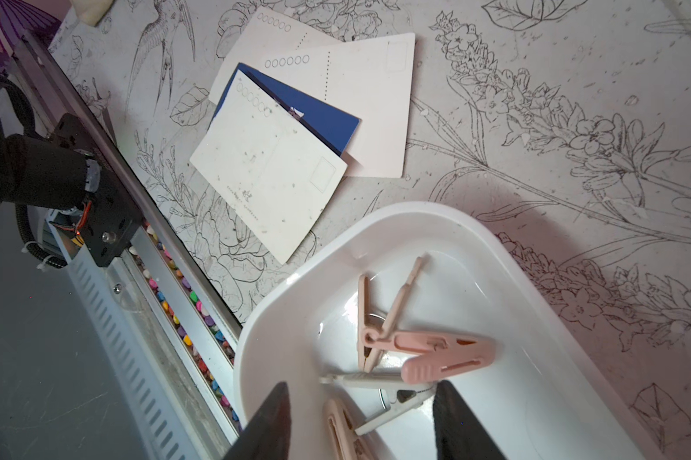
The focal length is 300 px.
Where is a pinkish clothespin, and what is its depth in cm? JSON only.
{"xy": [449, 353], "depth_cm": 17.2}
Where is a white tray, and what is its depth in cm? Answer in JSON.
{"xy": [543, 401], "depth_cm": 17.1}
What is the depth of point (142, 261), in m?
0.304
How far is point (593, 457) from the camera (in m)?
0.160
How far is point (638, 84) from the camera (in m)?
0.176
